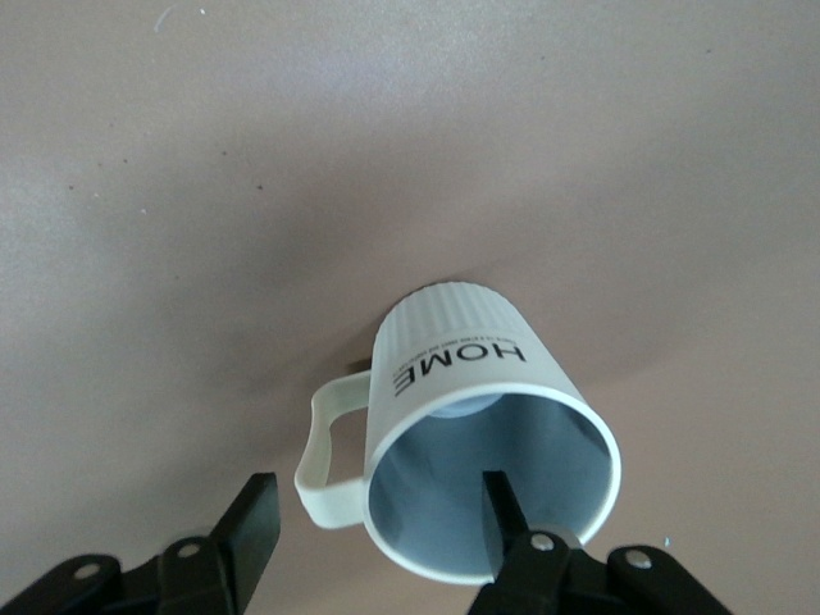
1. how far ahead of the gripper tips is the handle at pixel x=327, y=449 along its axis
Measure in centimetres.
About 4.6 centimetres, forward only.
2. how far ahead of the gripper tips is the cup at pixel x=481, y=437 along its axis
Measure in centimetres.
About 6.7 centimetres, forward only.
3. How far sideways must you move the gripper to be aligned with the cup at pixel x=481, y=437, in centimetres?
About 4.3 centimetres to the right, I think.
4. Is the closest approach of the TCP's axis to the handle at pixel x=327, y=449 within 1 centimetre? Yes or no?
No
